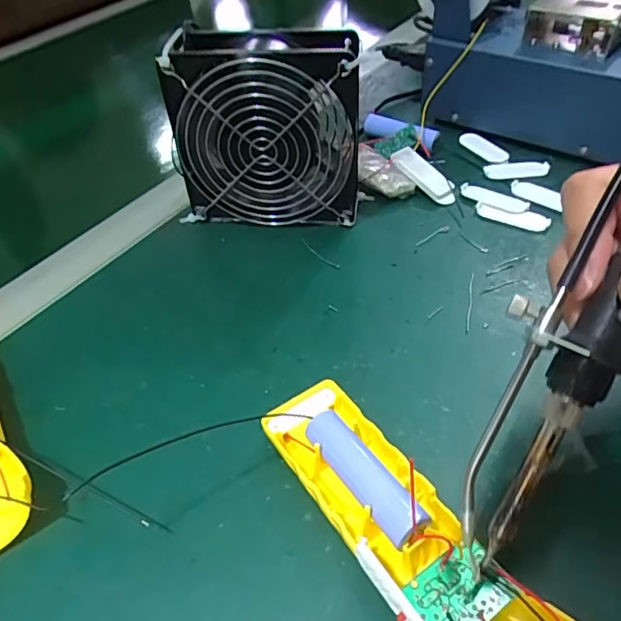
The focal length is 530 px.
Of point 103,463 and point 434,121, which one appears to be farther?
point 434,121

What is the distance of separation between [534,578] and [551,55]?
35.3 cm

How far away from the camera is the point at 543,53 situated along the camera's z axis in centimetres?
39.5

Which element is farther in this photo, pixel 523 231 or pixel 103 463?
pixel 523 231

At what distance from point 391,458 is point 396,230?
18.7 cm

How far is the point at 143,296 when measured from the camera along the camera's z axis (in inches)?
13.59

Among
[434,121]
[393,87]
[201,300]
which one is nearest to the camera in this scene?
[201,300]

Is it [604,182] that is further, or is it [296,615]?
[296,615]

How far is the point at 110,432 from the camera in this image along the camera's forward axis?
0.914 ft

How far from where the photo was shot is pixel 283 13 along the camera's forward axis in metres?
1.09

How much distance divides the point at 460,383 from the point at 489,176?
0.660 ft

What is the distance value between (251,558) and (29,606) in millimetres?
94

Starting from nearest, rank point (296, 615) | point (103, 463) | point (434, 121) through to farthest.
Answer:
point (296, 615), point (103, 463), point (434, 121)

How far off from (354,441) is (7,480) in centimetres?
15.5

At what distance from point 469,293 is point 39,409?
0.845 feet

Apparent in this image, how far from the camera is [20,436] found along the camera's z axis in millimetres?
278

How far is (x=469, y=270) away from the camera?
0.34 metres

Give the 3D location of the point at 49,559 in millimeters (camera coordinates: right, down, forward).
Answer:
(-115, 110, 235)

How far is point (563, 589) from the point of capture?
0.22 meters

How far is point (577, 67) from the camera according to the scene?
382mm

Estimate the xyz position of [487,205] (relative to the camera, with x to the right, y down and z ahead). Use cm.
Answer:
(13.0, -7.6, 38.9)

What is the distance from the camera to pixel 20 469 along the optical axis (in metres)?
0.24

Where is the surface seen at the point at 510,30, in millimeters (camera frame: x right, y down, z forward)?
(164, -229, 436)
